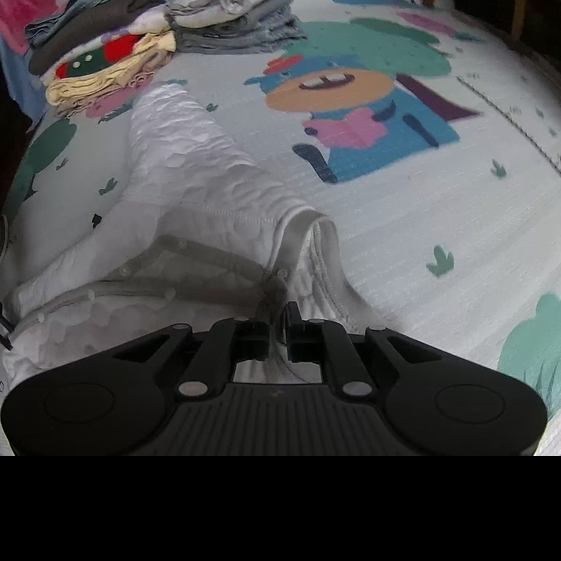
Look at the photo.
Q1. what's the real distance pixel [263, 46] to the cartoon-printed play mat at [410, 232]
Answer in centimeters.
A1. 40.0

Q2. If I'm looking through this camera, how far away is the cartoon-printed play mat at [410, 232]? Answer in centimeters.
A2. 20.2

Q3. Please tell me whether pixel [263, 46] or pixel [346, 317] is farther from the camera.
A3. pixel [263, 46]

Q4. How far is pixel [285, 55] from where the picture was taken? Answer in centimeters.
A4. 40.4

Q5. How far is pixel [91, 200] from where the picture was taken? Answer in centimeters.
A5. 26.7

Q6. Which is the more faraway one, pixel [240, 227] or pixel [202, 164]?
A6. pixel [202, 164]

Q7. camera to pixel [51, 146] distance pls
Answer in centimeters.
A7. 37.6

